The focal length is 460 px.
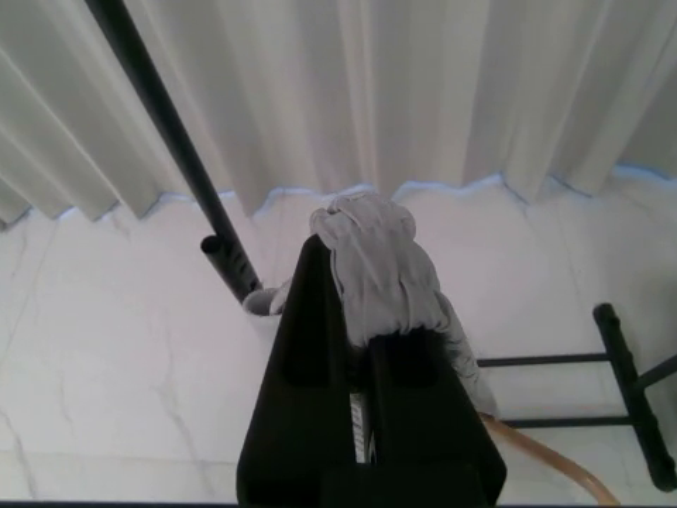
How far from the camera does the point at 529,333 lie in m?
1.19

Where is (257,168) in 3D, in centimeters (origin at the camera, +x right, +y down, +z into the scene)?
(-24.9, -26.0, 138.2)

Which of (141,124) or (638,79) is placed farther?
(141,124)

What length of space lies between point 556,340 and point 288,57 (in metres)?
0.95

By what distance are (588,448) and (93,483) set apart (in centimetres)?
117.8

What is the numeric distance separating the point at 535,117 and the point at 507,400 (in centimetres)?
69.7

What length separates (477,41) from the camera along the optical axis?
1.00m

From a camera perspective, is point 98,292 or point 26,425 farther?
point 98,292

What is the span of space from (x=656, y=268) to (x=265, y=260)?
1.06 metres

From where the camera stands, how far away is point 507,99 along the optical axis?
45.77 inches

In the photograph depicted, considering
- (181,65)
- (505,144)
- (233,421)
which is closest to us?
(181,65)

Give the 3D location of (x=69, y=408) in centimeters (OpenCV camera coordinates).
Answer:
(-74.2, 42.8, 119.5)

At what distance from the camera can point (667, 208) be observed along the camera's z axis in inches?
52.87

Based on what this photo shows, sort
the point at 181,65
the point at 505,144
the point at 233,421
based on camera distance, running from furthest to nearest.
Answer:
the point at 505,144 > the point at 233,421 > the point at 181,65

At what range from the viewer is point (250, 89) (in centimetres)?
116.8

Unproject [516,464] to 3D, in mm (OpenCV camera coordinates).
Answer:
(391, 465, 1031)

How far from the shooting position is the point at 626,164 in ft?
4.54

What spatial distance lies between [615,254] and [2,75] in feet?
5.41

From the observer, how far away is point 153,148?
1.32 meters

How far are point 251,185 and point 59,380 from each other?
797 mm

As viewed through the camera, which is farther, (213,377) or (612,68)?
(213,377)

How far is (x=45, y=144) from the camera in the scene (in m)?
1.24

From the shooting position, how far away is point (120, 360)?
1.25 meters
